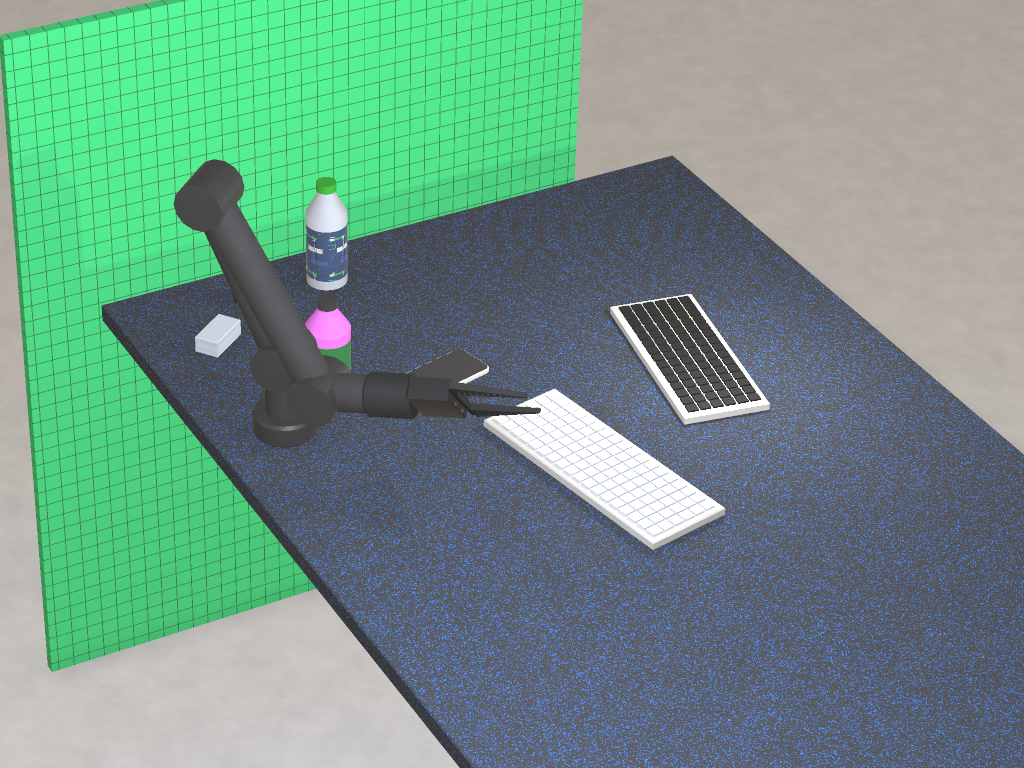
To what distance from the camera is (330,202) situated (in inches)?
172.39

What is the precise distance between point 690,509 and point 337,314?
1.881ft

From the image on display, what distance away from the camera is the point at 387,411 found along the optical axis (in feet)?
13.152

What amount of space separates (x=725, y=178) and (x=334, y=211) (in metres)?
2.360

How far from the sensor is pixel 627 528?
156.23 inches

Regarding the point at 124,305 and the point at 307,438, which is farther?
the point at 124,305

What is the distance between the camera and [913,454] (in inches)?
162.96

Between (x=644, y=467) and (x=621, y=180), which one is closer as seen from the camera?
(x=644, y=467)

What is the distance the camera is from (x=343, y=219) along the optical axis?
439.4 cm

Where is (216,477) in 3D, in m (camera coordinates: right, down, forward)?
(-0.509, 0.161, 5.107)

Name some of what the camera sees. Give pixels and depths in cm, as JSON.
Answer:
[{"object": "block", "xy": [218, 335], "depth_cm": 429.1}, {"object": "bottle", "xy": [326, 238], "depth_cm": 439.6}]

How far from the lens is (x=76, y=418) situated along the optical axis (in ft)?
16.045

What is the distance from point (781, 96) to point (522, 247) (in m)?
2.493

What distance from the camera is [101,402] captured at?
4.899 metres

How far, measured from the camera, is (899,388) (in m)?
4.274

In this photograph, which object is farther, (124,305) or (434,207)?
(434,207)

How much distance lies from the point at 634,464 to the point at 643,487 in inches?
2.12

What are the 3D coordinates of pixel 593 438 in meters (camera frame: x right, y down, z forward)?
(0.113, 0.076, 4.120)
